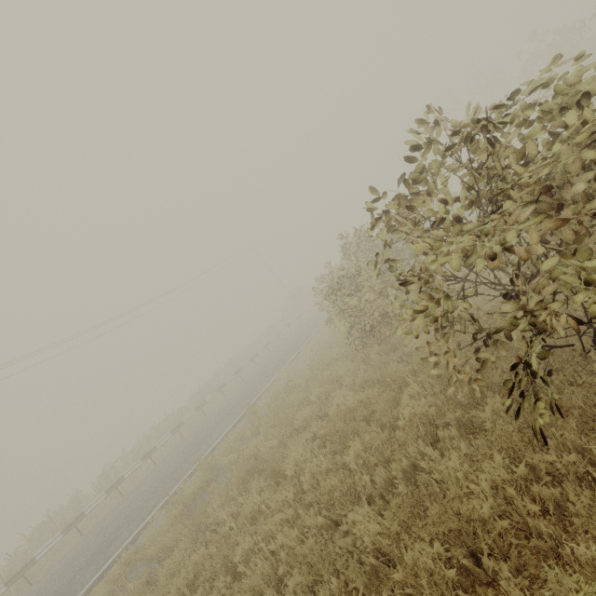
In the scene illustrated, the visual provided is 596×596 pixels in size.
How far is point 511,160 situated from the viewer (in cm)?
270

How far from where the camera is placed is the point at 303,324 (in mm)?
27312

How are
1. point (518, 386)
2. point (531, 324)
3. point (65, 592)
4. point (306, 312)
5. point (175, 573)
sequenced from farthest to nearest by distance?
point (306, 312), point (65, 592), point (175, 573), point (518, 386), point (531, 324)

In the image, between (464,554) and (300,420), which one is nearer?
(464,554)

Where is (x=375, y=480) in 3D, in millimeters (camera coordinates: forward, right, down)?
(4297, 1121, 2625)

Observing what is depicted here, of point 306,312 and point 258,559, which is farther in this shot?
point 306,312

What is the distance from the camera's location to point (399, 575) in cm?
284

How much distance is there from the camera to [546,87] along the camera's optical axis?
110 inches

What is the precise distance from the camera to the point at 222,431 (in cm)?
1302

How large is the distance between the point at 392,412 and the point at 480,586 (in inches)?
98.5

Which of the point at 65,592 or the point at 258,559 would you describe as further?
the point at 65,592

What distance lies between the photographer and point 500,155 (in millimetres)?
2791

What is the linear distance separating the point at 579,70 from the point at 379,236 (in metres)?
2.18

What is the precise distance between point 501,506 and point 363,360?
253 inches

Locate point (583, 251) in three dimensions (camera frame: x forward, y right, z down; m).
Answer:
(2.13, 2.04, -0.33)

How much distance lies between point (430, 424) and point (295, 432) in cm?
418

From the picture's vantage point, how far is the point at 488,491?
2896 millimetres

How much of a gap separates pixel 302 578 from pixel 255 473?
3.64 metres

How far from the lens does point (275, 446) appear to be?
7484 millimetres

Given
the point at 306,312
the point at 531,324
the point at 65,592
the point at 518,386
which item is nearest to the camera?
the point at 531,324

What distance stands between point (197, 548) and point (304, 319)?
85.5ft

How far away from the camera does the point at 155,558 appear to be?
7.30m

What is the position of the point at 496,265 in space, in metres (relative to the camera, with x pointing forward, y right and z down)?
(2.35, 1.57, -0.25)
